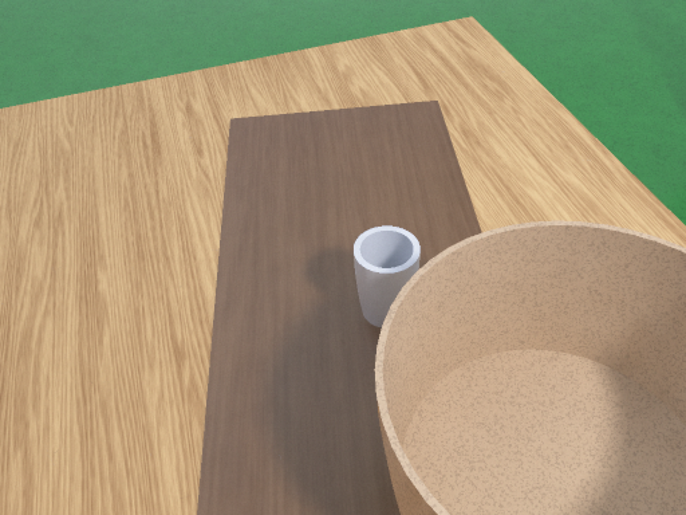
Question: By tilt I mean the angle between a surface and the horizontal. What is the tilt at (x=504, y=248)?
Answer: 87°

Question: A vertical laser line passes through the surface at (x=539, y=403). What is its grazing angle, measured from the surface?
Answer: 90°

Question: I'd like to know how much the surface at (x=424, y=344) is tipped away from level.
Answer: 84°

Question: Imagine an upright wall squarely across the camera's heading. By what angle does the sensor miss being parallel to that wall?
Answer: 46°

